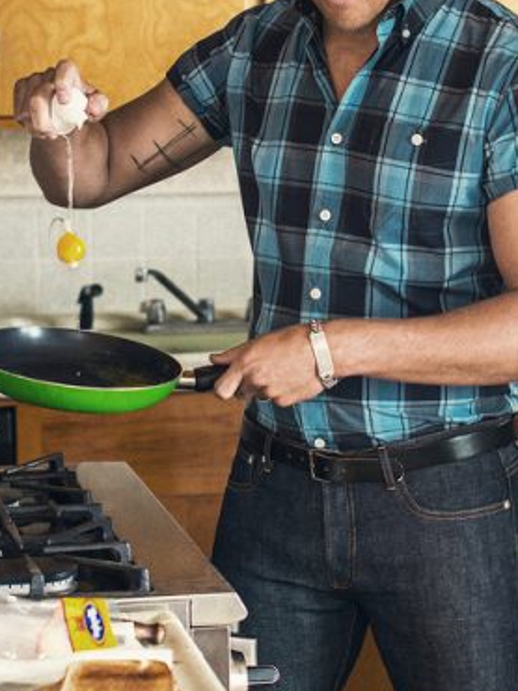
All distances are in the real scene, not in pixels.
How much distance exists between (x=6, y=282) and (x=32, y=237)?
0.11 meters

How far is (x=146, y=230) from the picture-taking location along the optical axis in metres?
3.88

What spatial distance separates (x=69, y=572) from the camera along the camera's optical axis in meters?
1.74

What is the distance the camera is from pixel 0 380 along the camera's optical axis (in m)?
2.02

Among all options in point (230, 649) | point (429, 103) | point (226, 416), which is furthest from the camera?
point (226, 416)

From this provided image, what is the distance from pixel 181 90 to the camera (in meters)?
2.46

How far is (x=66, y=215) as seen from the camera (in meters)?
3.85

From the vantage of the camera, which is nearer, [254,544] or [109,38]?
[254,544]

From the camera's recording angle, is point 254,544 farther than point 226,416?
No

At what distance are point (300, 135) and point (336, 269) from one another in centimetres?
20

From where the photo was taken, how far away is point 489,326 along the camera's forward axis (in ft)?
6.89

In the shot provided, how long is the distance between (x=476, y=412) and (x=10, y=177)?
1.84 metres

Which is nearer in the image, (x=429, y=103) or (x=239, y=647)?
(x=239, y=647)

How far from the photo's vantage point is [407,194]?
2201mm

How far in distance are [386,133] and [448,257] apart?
181mm

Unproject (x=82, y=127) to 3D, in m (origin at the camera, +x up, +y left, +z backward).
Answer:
(0.30, 0.25, -2.40)

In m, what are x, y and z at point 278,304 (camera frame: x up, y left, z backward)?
(0.05, -0.03, -2.31)

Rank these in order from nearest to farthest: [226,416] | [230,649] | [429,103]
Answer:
[230,649] → [429,103] → [226,416]

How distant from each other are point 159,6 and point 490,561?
1632 millimetres

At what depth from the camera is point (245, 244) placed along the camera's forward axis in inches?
154

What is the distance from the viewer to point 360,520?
220 cm

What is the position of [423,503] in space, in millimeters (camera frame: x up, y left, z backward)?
(-197, -206, -2189)

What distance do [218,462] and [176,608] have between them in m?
1.64
